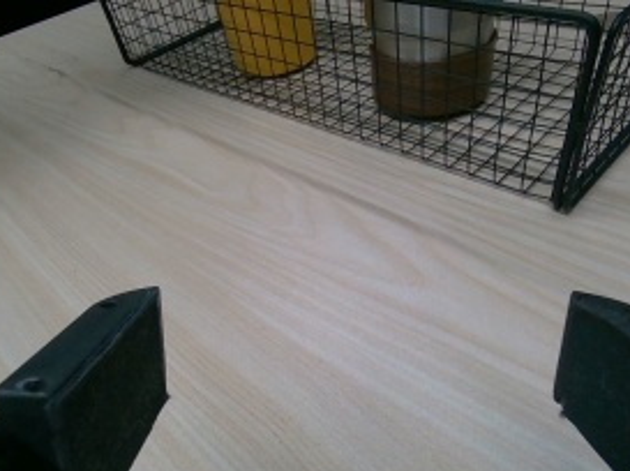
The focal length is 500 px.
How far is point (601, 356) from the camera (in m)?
0.086
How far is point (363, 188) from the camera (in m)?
0.246
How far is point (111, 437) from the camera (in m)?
0.075
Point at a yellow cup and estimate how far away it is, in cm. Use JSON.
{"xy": [268, 31], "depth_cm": 33.0}
